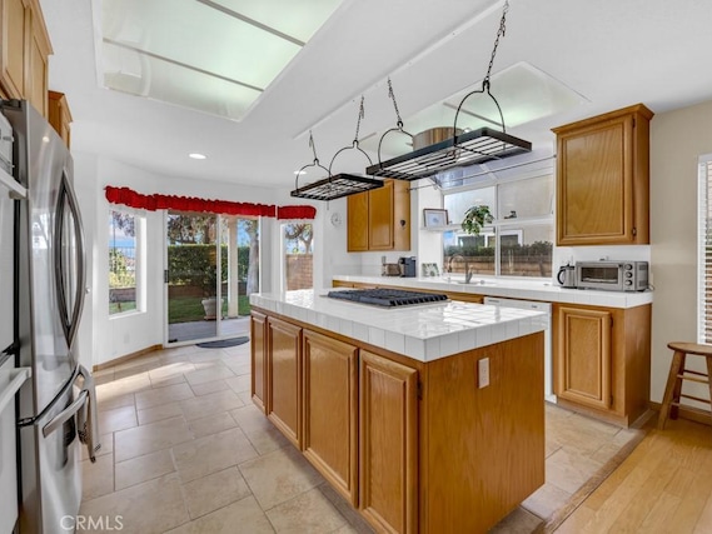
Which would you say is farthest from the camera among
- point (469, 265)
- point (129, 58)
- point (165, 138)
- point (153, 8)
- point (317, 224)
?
point (317, 224)

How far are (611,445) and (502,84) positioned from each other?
257 centimetres

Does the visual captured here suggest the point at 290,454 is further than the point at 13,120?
Yes

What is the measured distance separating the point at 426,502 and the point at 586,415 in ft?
7.15

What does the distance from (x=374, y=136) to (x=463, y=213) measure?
1.76 m

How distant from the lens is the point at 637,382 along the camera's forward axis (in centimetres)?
275

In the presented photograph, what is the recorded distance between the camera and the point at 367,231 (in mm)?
5256

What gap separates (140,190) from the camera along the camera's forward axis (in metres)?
4.38

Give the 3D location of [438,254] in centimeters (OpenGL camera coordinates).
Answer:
(114, 17, -496)

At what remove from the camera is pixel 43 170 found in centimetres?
126

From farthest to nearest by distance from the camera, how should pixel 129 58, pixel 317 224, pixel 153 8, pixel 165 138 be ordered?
pixel 317 224 → pixel 165 138 → pixel 129 58 → pixel 153 8

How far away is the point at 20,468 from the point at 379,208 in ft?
14.5

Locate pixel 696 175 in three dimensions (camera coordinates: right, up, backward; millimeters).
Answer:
(2509, 675, -2711)

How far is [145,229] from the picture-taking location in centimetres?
450

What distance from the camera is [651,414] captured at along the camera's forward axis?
112 inches

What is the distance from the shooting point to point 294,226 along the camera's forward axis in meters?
5.79

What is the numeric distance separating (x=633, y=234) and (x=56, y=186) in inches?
142

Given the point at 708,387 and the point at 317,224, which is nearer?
the point at 708,387

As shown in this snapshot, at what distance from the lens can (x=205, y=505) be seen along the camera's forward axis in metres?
1.75

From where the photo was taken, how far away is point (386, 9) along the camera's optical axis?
1655mm

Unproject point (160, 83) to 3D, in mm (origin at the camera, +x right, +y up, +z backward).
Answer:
(-1355, 1272, -2390)

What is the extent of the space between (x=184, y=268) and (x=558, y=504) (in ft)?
15.9

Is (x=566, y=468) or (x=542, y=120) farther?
(x=542, y=120)
